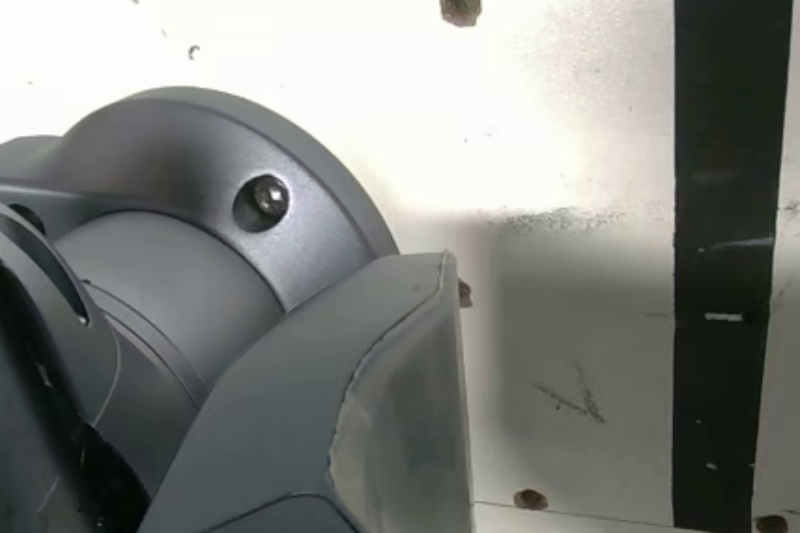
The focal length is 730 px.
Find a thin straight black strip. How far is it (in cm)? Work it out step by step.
Location: (726, 216)
Edge pixels: (675, 208), (776, 216)
Apparent size = sqrt((776 - 675)^2 + (216 - 208)^2) = 101 px
Real size: about 2.0 cm
Distance from the camera = focal length * real size / apparent size = 730 * 2.0 / 101 = 14.5 cm
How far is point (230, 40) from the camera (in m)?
0.16
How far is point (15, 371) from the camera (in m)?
0.10
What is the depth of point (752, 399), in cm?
17.1
